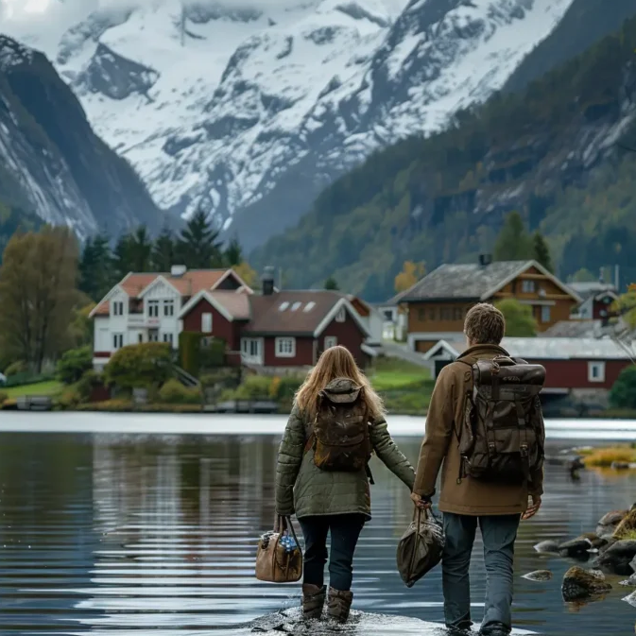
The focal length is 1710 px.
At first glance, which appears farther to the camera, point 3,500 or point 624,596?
point 3,500

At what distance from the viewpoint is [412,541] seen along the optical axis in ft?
39.7

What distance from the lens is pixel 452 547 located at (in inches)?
471

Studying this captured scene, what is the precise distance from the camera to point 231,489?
32.0 metres

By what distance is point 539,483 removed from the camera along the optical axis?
11.7 m

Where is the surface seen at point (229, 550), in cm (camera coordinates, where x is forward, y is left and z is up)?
(2020, 105, -275)

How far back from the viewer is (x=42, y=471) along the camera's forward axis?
125 feet

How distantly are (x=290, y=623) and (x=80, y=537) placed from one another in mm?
9375

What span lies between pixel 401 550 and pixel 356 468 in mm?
670

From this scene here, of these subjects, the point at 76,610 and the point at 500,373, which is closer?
the point at 500,373

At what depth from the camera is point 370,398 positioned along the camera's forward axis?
12.4 meters

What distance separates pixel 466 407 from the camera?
37.7 feet

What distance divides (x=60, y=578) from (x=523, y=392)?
7.19 m

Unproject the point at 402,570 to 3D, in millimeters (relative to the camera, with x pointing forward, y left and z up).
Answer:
(12070, -595, -1785)

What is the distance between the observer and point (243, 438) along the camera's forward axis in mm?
61752

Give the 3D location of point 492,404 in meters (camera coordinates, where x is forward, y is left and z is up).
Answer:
(11.33, -1.16, -0.58)

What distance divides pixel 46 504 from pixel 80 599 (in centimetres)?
1272

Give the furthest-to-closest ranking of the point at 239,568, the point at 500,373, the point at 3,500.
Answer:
the point at 3,500 > the point at 239,568 > the point at 500,373

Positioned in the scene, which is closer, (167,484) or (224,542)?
(224,542)

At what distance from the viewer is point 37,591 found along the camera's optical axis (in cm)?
1590

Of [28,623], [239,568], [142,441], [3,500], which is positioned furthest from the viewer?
[142,441]

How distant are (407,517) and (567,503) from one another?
13.9 ft

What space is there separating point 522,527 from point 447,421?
13.0 m
